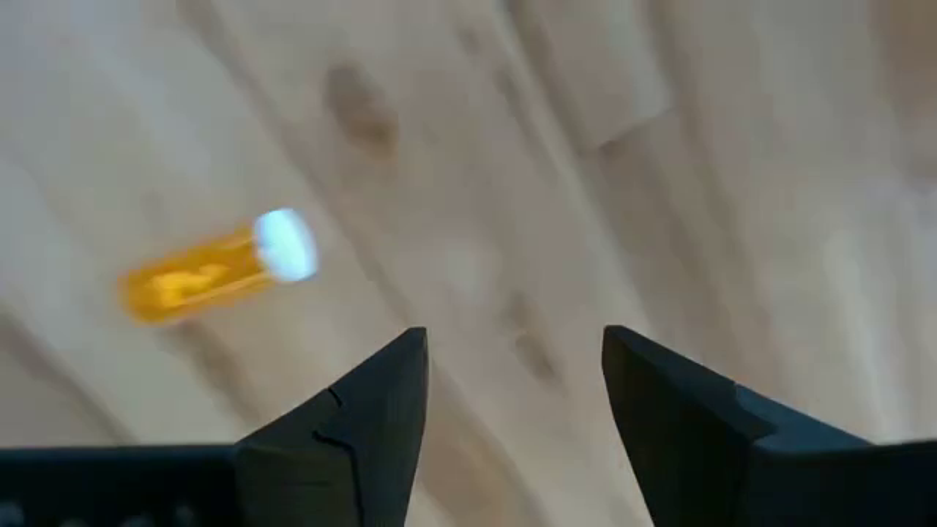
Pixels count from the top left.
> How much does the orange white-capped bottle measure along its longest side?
roughly 7.4 cm
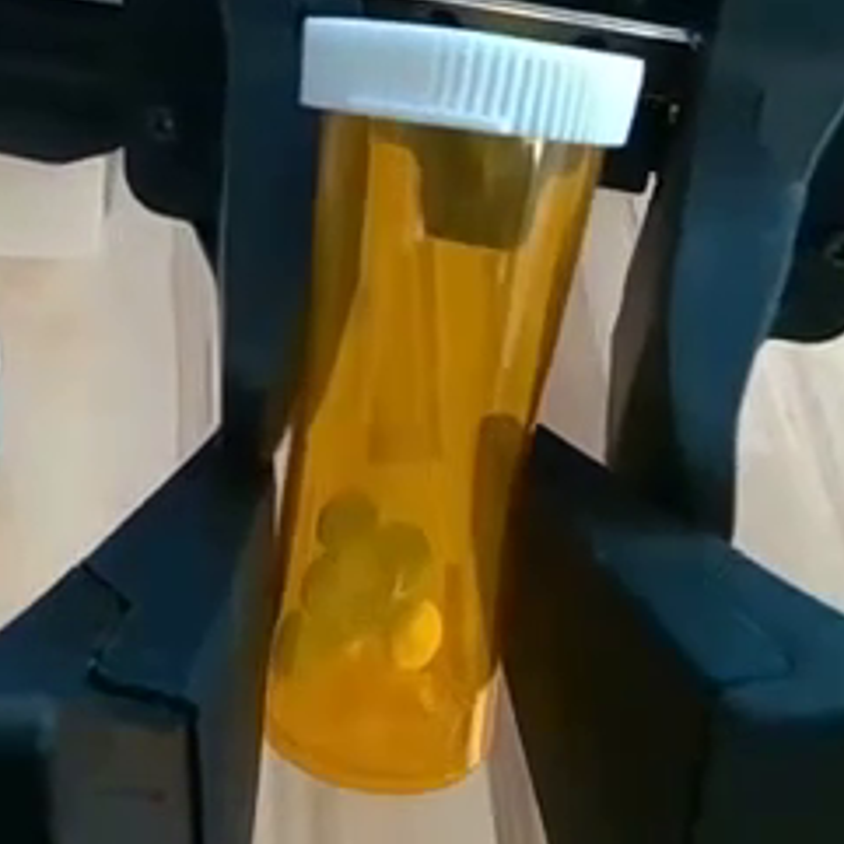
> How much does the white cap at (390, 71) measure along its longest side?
roughly 2.7 cm
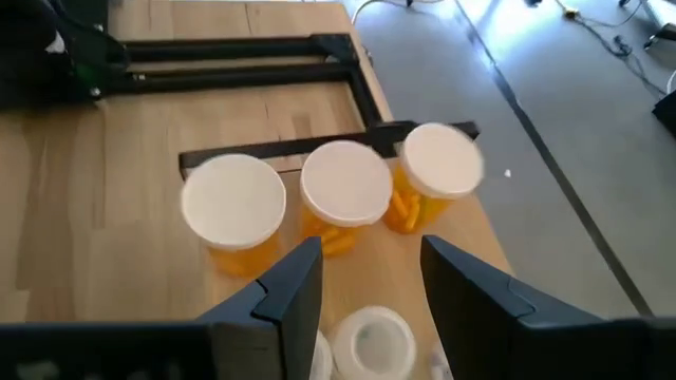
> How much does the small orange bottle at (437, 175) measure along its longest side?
roughly 6.6 cm
